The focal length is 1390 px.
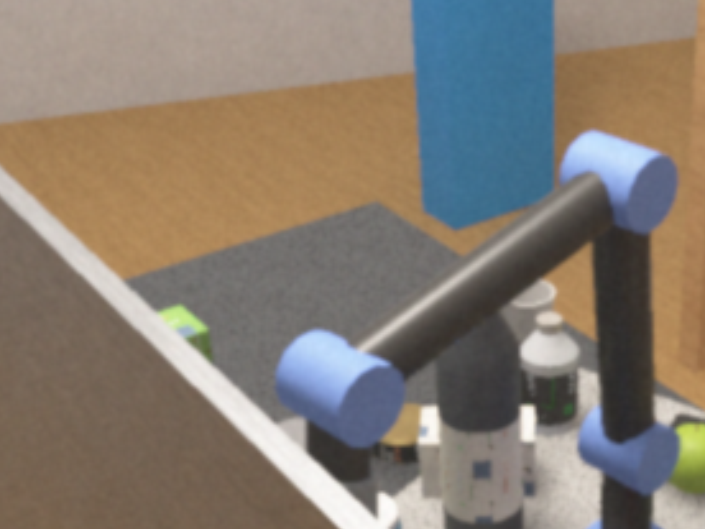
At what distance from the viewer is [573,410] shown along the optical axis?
1646 mm

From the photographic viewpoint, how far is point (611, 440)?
52.40 inches

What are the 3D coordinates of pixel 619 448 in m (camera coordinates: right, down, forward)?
(0.260, 0.179, 1.326)

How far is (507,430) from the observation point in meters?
1.405

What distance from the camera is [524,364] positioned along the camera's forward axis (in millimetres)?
1625

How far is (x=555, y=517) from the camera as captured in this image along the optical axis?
4.957 ft

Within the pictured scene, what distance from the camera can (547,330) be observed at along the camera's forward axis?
160.6 cm

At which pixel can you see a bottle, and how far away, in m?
(550, 376), 1.611 m

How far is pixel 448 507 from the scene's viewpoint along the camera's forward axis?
1467mm

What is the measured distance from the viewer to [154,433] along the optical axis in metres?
1.048
